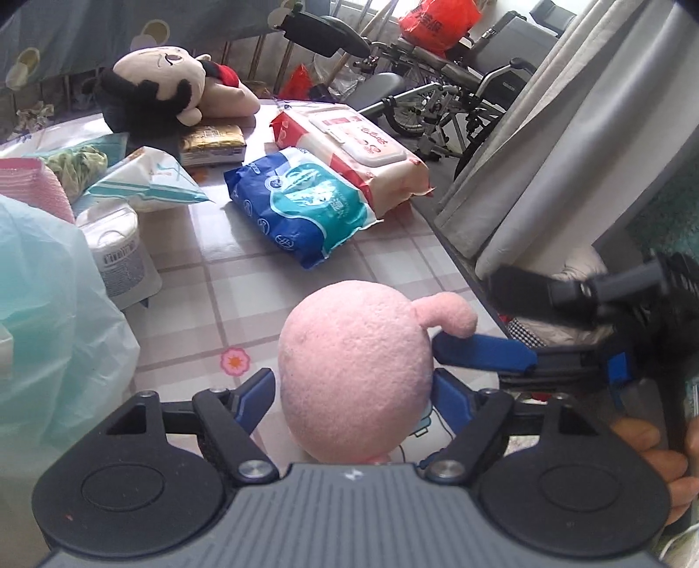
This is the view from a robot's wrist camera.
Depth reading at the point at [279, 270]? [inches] The point at [279, 270] is at a depth of 11 in.
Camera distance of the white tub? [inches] Relative to the camera, the white tub sits at a depth of 7 in.
